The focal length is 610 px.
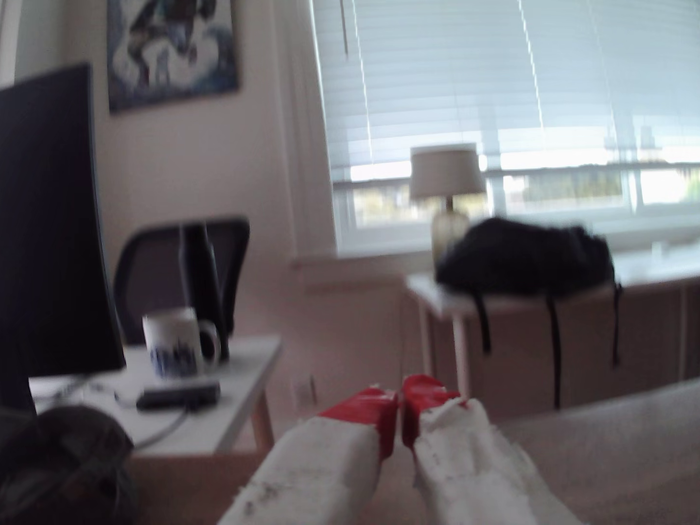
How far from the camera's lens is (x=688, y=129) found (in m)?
2.175

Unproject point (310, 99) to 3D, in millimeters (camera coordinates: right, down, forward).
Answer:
(-135, -567, 2015)

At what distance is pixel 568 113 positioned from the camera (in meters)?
2.158

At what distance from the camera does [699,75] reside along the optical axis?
214.9 cm

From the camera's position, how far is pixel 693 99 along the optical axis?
7.090ft

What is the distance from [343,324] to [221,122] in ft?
2.731

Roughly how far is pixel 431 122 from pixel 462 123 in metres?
0.115

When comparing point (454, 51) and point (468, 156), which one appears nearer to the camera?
point (468, 156)

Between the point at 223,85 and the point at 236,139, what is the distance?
20.2 centimetres

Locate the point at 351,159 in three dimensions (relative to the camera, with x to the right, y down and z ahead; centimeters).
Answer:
(0.5, -37.3, 214.6)

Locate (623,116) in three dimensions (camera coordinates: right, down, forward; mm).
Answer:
(1125, -608, 2164)

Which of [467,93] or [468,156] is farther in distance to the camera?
[467,93]

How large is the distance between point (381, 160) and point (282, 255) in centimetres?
49.9

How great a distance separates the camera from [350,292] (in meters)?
2.095

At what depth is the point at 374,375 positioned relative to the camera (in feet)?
7.007

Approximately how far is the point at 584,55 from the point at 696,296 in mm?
1115

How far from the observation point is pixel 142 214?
2033 millimetres

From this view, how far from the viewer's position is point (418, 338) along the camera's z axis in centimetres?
212.4

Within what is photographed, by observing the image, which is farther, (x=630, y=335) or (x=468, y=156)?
(x=630, y=335)

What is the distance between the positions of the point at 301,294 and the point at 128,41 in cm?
115.1

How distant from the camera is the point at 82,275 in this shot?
0.578 m
